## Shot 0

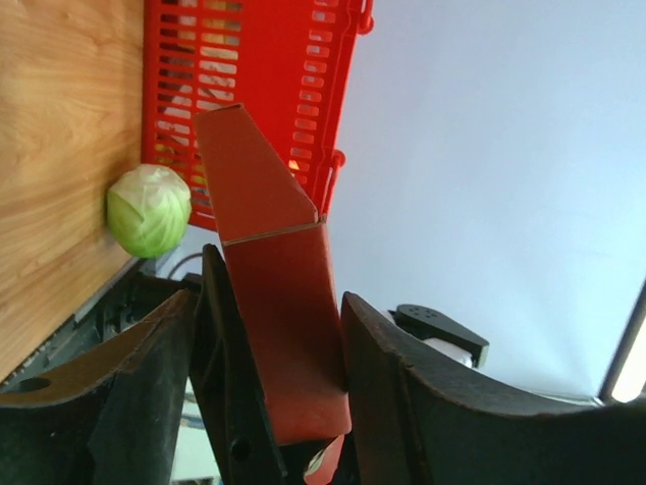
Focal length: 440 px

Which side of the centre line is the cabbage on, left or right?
left
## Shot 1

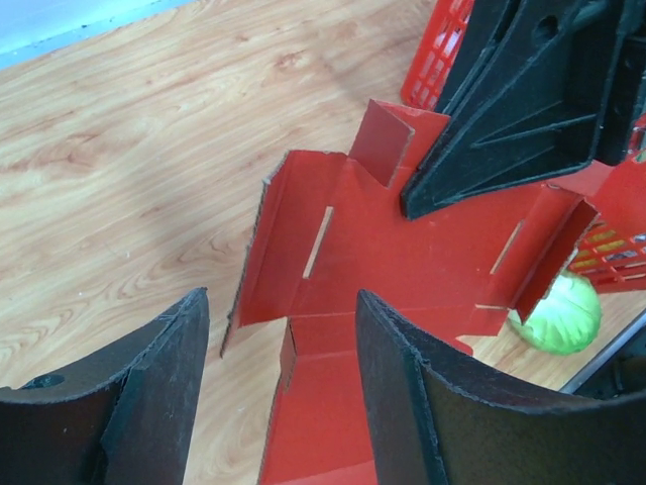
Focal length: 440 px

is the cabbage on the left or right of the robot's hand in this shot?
right
